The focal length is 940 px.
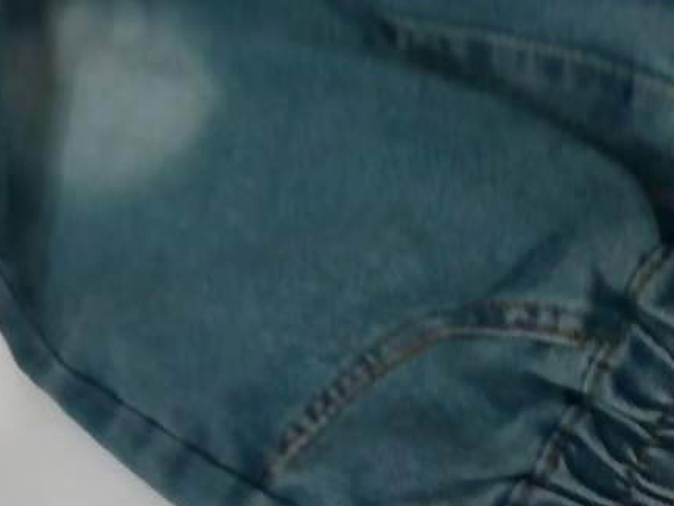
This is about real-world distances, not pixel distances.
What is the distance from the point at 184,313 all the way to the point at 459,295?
0.357ft

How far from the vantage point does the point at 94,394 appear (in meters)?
0.36

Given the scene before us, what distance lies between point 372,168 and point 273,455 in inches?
4.05

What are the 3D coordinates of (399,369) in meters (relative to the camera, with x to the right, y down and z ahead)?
(0.020, 0.037, 0.296)

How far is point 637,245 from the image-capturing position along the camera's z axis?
0.895 ft

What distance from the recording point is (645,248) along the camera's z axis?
0.890 ft

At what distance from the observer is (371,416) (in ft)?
0.96

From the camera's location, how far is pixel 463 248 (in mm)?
298

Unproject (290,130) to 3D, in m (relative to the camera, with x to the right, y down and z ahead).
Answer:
(-0.018, -0.047, 0.357)

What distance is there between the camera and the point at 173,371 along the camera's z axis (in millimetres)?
339

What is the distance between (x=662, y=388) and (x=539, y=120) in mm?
95

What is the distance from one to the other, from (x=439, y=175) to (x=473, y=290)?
0.04m

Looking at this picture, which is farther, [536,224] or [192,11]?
[192,11]

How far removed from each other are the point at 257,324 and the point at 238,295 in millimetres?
15

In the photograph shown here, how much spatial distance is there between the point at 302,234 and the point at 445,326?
0.07 meters

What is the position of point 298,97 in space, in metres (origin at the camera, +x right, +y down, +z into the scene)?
(-0.015, -0.060, 0.360)

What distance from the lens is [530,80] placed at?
0.990 ft

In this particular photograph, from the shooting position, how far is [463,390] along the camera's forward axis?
0.937 feet

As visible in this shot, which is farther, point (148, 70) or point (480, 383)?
point (148, 70)

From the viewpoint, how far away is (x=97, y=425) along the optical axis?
349mm
